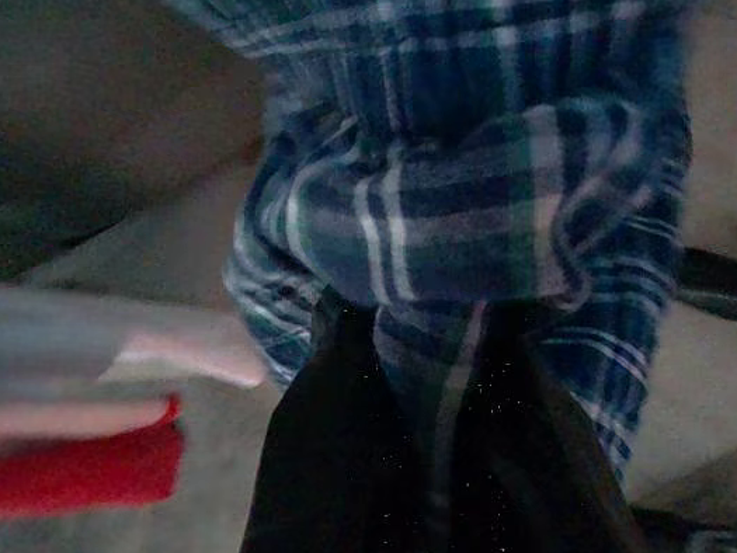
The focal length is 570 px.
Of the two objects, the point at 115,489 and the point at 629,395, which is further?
the point at 115,489

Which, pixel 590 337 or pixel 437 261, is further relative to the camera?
pixel 590 337

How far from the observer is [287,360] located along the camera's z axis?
126 mm

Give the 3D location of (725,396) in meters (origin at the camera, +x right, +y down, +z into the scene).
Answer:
(0.390, 0.131, 0.619)

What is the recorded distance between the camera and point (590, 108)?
61 millimetres

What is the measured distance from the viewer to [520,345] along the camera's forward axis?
6.6 centimetres

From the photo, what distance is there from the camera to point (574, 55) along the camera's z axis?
0.06 m

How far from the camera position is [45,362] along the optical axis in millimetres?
474

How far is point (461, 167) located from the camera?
0.06 m

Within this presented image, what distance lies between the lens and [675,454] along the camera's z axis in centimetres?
62.1

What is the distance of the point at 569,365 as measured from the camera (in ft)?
0.35

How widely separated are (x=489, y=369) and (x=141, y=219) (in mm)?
923

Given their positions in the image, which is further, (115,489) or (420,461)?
(115,489)

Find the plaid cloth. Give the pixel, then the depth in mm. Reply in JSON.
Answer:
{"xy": [454, 251], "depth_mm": 59}

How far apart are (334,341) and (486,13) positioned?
41 millimetres

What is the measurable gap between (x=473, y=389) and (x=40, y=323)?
0.49 metres

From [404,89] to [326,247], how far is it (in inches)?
0.84

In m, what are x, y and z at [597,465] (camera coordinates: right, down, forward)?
(0.024, 0.019, 0.059)
